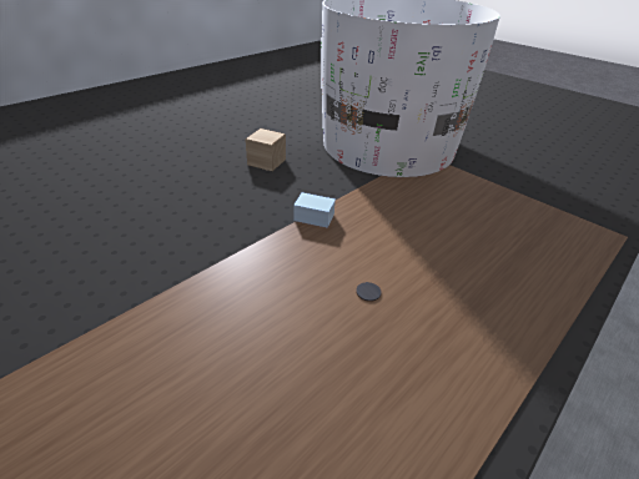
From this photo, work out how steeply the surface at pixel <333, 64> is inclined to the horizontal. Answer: Roughly 88 deg.
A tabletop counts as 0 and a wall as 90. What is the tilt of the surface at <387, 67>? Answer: Roughly 88 deg.
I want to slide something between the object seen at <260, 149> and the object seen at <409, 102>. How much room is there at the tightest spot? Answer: Roughly 6.2 cm.
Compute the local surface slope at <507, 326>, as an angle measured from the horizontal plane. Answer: Roughly 0 deg.
